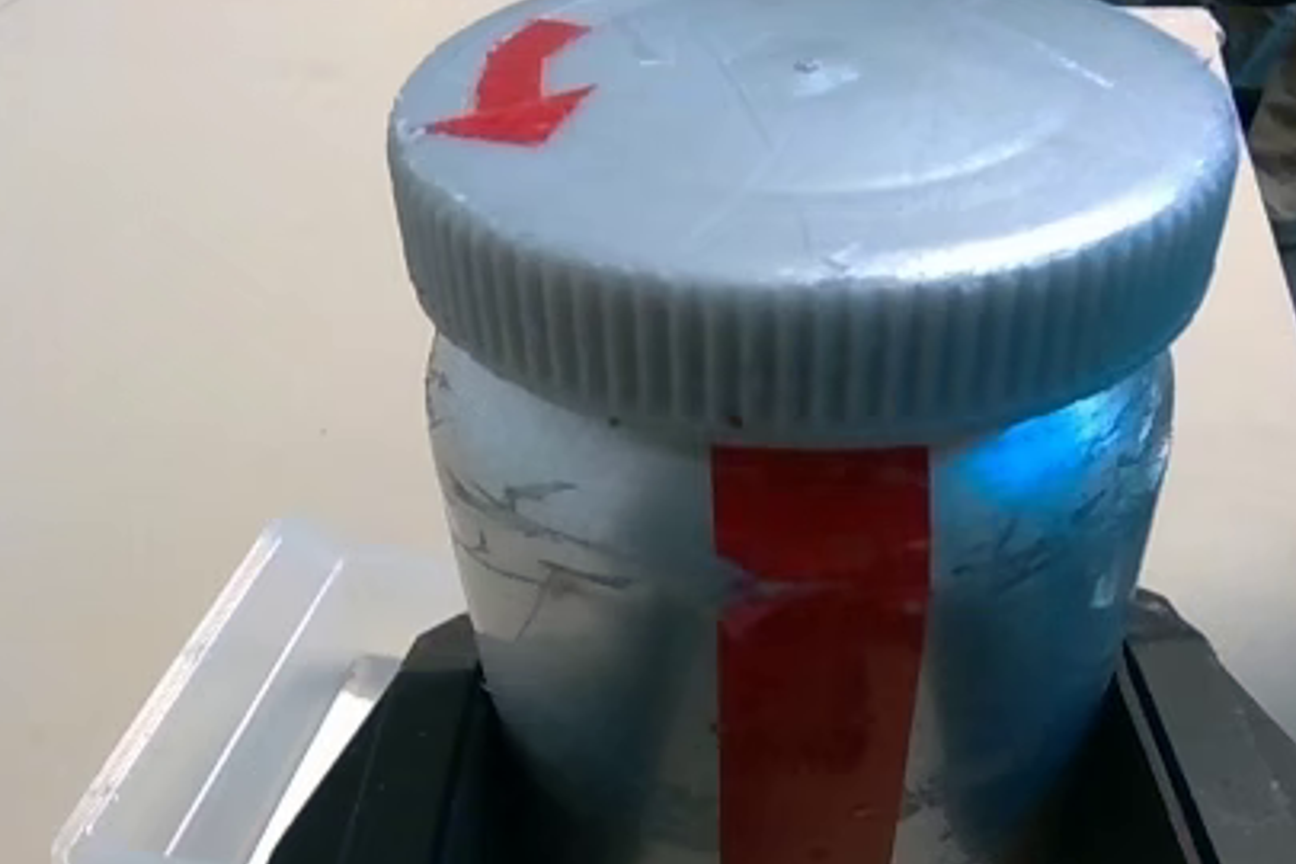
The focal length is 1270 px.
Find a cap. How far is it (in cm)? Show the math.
Location: (843, 200)
Edge pixels: (398, 198), (1227, 198)
Size in pixels = 1227 − 398 = 829 px
Physical size ≈ 4.7 cm
Distance = focal length × physical size ÷ size in pixels = 1270 × 4.7 ÷ 829 = 7.2 cm
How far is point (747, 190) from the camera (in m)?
0.07
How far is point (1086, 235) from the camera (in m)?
0.07
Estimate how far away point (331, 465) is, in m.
0.36
